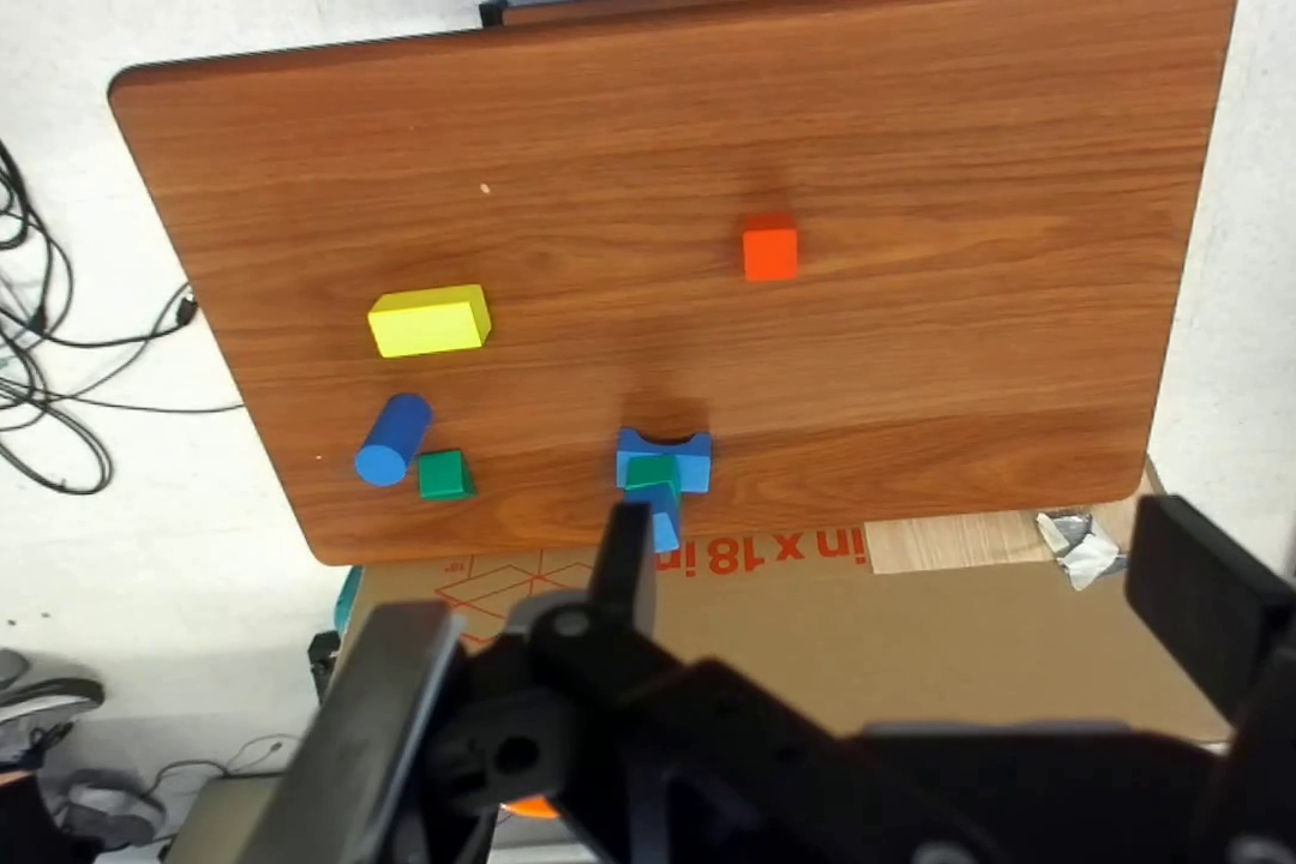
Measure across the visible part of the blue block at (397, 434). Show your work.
Actual size ≈ 6.3 cm
Edges: (371, 482), (418, 396)
Apparent size = √((418 − 371)² + (482 − 396)²) = 98 px
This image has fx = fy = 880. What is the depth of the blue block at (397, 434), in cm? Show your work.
Distance = focal length × actual size ÷ apparent size = 880 × 6.3 ÷ 98 = 56.6 cm
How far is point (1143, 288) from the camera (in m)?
0.537
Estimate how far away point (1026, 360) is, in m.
0.562
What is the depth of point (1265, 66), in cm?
115.5
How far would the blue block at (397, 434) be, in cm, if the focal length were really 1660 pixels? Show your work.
Distance = focal length × actual size ÷ apparent size = 1660 × 6.3 ÷ 98 = 106.7 cm
